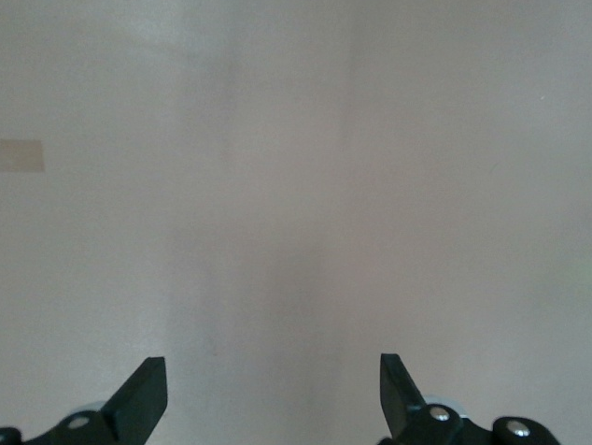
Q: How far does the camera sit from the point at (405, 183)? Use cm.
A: 34.3 centimeters
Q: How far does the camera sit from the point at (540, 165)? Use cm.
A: 37.8 centimeters
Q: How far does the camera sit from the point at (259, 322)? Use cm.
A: 33.3 centimeters
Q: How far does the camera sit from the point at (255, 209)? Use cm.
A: 31.2 centimeters
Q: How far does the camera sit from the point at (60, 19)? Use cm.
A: 25.3 centimeters
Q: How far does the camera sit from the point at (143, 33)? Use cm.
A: 26.7 centimeters
